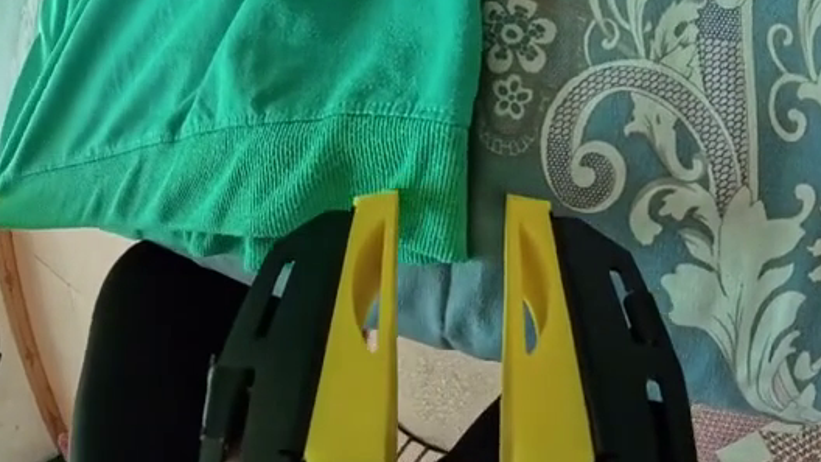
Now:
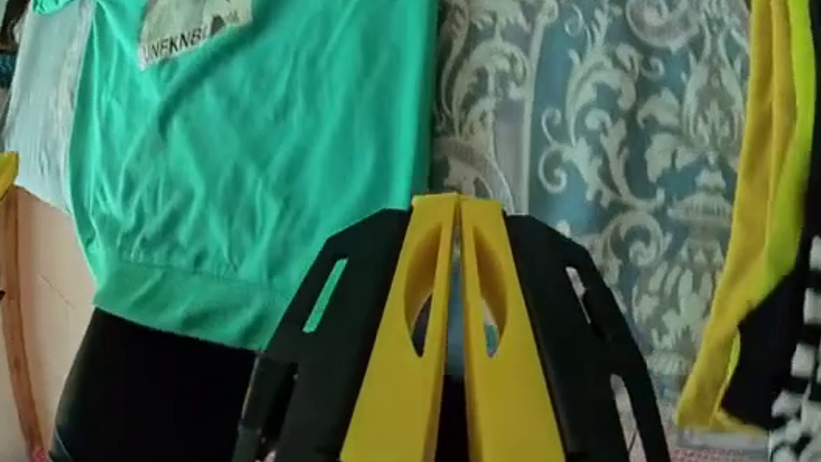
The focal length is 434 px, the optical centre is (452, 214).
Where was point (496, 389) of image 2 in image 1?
moved
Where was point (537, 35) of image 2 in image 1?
out of view
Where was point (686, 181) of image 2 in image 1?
out of view
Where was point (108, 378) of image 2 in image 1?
[131, 413]
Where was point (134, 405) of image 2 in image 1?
[170, 440]
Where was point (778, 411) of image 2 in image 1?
out of view
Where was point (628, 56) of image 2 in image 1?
out of view
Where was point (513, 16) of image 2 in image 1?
out of view
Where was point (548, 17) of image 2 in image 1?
out of view
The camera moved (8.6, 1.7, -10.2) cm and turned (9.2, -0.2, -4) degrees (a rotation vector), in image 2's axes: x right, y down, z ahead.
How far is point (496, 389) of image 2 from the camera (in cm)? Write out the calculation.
Match in image 1: it moved, so can't triangulate
Depth by eye ≈ 7.0 cm
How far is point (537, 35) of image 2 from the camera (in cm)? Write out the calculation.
Match in image 1: out of view, so can't triangulate
Depth by eye ≈ 26.2 cm
